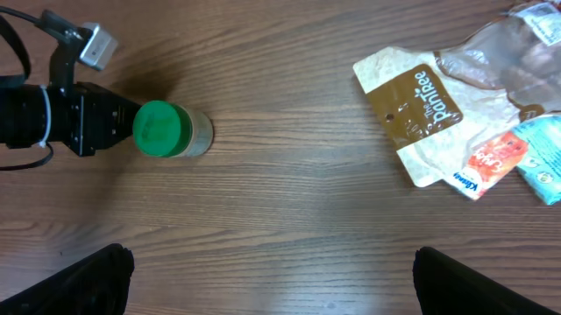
<question>Would pushing the jar to the right, as seen from the camera, move it toward the packet at (x=450, y=95)?</question>
<answer>yes</answer>
<question>If you scanned the image starting at its left edge, which would you reach last, the packet at (x=450, y=95) or the jar?</question>
<answer>the packet</answer>
